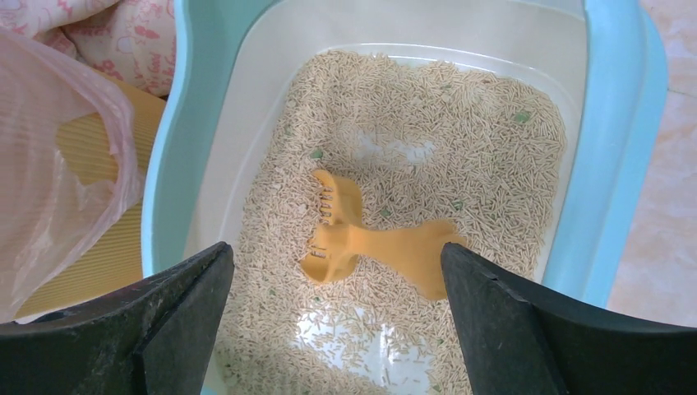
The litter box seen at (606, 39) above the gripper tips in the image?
Yes.
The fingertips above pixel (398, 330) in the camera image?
Yes.
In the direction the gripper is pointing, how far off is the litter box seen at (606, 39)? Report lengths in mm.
111 mm.
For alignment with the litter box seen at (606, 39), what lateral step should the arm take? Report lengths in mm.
146 mm to the right.
